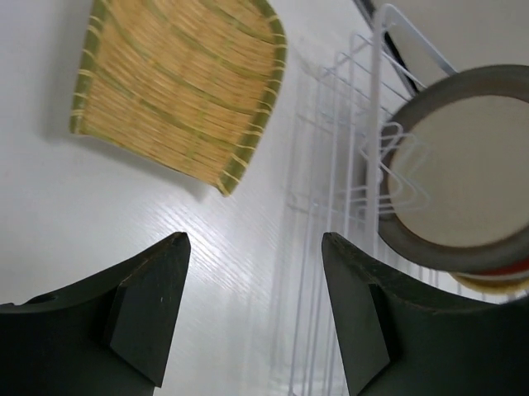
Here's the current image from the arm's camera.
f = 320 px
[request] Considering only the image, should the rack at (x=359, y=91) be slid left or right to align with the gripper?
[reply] Left
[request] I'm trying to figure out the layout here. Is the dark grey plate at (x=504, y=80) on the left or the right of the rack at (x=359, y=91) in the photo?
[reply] Right
